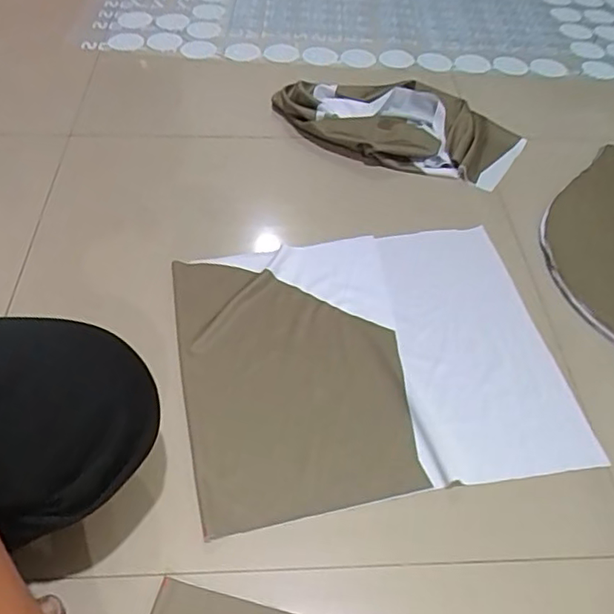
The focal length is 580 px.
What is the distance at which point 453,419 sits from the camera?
56.3cm

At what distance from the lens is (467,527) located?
49.6 centimetres

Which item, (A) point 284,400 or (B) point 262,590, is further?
(A) point 284,400

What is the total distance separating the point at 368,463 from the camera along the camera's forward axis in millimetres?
531

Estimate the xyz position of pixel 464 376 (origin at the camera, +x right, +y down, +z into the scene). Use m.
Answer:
(0.162, 0.071, 0.592)

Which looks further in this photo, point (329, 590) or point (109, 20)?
point (109, 20)

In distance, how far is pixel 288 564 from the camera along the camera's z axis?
47.3 cm

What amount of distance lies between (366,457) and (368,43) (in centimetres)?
75.0

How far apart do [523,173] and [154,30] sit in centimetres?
67.0

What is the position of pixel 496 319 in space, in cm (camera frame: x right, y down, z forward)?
(21.0, 1.4, 63.8)

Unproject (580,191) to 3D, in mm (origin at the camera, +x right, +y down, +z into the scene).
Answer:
(367, -155, 773)

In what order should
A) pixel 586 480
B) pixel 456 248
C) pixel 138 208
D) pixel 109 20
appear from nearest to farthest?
1. pixel 586 480
2. pixel 456 248
3. pixel 138 208
4. pixel 109 20

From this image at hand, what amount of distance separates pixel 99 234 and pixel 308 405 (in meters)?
0.354

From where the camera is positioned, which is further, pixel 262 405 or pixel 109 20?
pixel 109 20

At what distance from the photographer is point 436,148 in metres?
0.803

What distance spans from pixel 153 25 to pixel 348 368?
29.94 inches

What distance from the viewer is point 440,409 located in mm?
570

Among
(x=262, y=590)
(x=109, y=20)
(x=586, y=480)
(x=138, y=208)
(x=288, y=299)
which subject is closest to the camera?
(x=262, y=590)

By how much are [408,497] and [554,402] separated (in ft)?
0.613

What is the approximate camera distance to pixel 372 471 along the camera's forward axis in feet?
1.728

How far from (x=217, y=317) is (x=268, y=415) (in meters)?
0.128

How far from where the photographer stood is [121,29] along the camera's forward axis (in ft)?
3.231

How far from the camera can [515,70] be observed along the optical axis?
100.3cm
